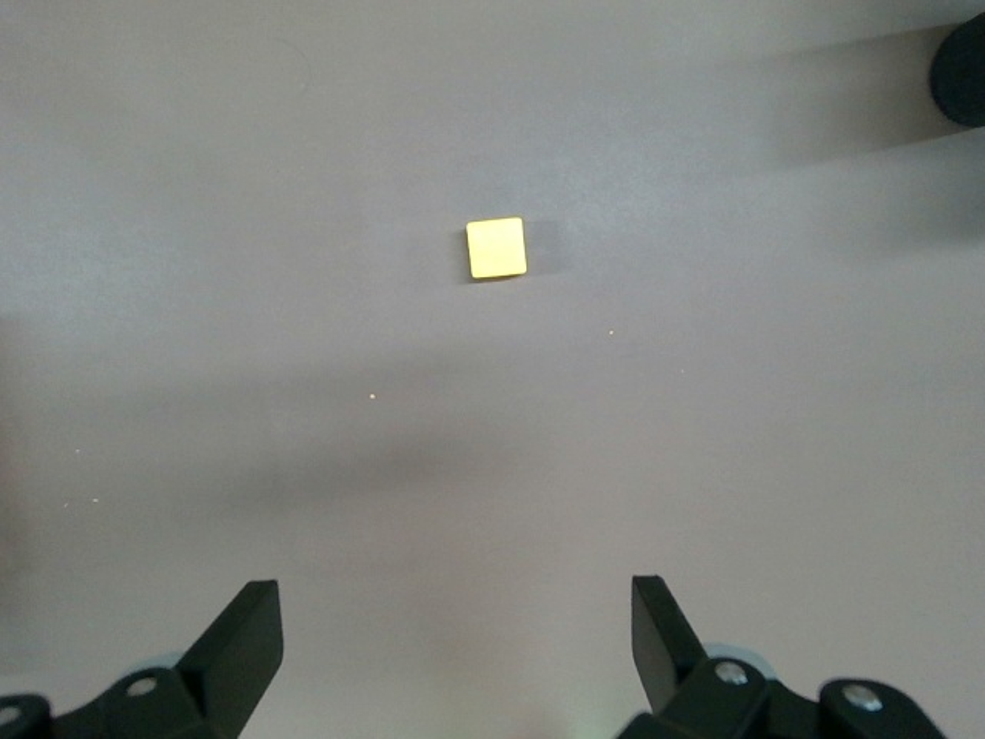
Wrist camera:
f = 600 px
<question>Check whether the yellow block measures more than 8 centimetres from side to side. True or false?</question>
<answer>false</answer>
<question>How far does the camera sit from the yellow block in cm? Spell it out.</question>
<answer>fifty-four centimetres</answer>
